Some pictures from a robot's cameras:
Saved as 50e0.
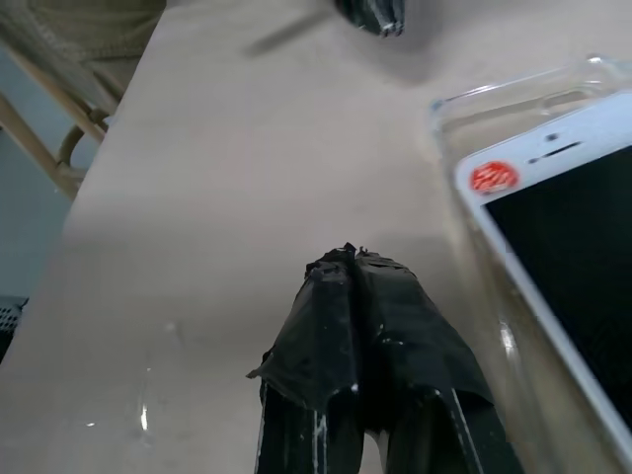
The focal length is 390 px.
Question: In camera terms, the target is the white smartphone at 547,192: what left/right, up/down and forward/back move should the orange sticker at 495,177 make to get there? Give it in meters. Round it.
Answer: 0.01 metres to the right / 0.01 metres down / 0.01 metres back

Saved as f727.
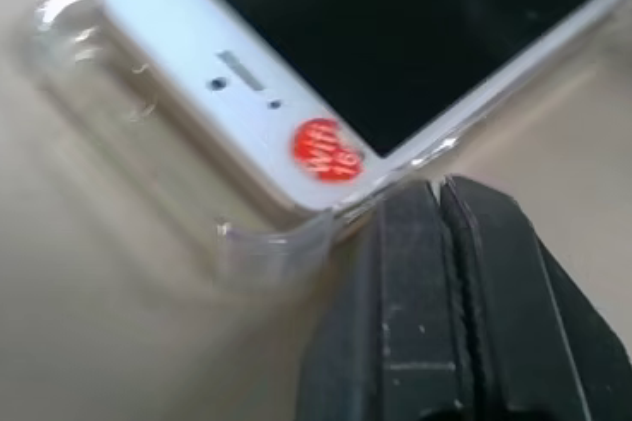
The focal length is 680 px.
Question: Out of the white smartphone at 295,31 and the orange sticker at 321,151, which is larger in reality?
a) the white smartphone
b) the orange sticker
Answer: a

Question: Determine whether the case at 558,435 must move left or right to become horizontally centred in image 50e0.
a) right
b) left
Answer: b

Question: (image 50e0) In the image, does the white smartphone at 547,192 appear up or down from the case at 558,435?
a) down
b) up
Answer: b

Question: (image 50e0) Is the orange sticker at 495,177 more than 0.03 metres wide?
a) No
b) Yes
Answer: a

